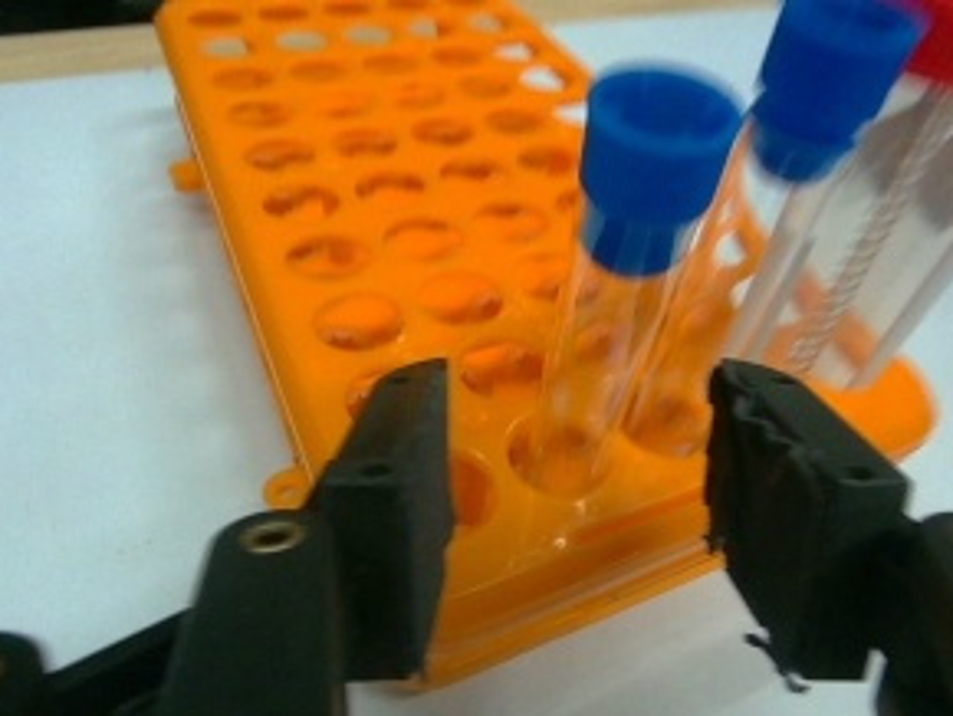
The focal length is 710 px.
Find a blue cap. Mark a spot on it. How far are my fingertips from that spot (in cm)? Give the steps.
Where the fingertips would meet: at (581, 436), depth ≈ 11.2 cm
Blue cap: at (842, 41), depth ≈ 7.7 cm
Forward = object depth − fingertip depth = 7.7 − 11.2 = -3.5 cm
Right of the fingertips ≈ 2.5 cm
Down from the fingertips ≈ -4.5 cm
Distance = √(forward² + right² + down²) = √((-3.5)² + 2.5² + (-4.5)²) = 6.2 cm
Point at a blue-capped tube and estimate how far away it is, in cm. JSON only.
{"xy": [662, 119], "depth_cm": 7.6}
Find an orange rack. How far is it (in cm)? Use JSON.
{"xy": [382, 119], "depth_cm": 20.1}
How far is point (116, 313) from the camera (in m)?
0.208
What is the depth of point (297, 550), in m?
0.069
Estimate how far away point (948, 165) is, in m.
0.105
